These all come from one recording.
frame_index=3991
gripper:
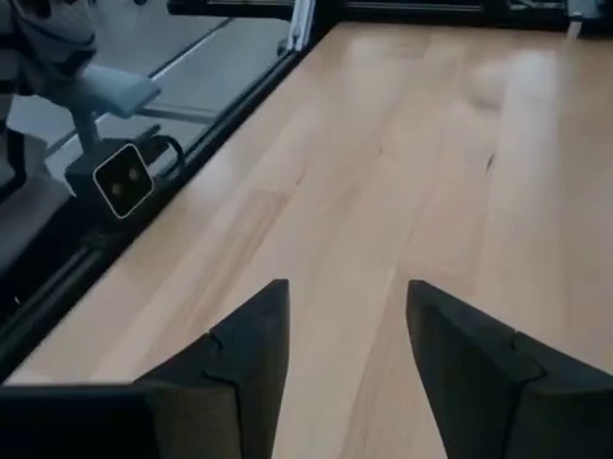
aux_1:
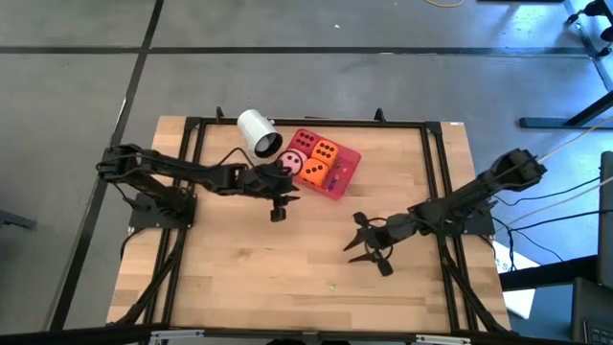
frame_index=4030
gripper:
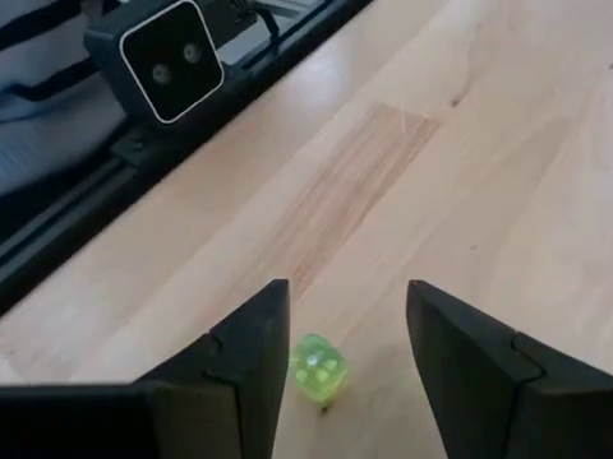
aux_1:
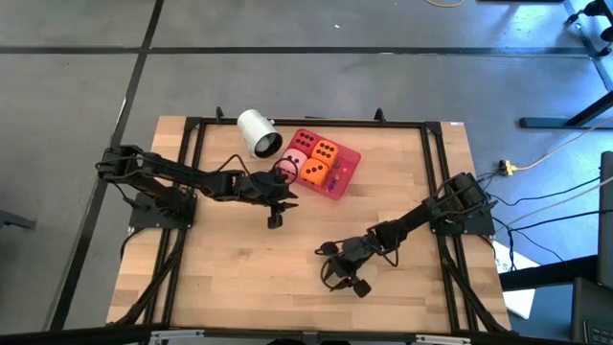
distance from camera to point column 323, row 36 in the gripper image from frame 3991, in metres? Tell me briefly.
Somewhere near 0.549 m.
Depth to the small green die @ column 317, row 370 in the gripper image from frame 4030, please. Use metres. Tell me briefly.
Looks like 0.122 m.
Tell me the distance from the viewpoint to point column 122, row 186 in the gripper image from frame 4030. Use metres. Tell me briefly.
It's 0.191 m away.
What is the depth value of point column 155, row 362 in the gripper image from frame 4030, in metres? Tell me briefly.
Somewhere near 0.139 m.
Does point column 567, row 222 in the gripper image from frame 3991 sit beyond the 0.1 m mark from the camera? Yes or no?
Yes.
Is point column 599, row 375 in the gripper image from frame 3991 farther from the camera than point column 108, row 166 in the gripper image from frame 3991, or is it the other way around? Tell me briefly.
Point column 108, row 166 in the gripper image from frame 3991, by depth.
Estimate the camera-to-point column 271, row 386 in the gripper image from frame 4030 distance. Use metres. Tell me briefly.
Point column 271, row 386 in the gripper image from frame 4030 sits about 0.082 m away.
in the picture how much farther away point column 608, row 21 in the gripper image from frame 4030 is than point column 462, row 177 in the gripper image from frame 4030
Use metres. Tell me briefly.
The gap is 0.045 m.
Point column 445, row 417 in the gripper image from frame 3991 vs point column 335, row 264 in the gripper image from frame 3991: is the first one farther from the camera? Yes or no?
No.
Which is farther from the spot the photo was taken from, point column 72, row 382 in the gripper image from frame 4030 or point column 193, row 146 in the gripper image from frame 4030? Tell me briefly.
Point column 193, row 146 in the gripper image from frame 4030 is more distant.
